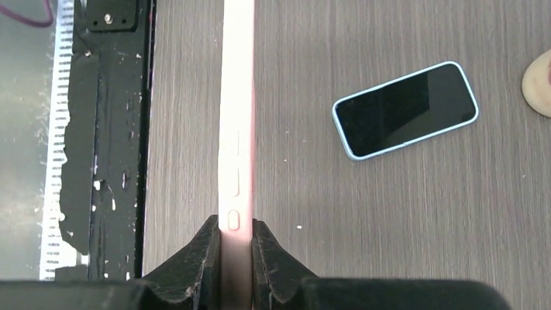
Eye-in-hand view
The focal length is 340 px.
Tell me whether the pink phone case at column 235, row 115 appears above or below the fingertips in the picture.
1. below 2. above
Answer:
2
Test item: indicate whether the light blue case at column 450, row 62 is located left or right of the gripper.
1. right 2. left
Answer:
1
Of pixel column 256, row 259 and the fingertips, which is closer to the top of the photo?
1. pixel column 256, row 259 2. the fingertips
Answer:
2
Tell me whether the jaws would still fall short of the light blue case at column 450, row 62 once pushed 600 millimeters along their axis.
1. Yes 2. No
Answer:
2
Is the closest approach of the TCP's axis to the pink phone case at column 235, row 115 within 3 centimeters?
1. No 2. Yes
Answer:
1
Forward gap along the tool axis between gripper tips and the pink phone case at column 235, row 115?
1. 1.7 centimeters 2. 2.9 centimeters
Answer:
1
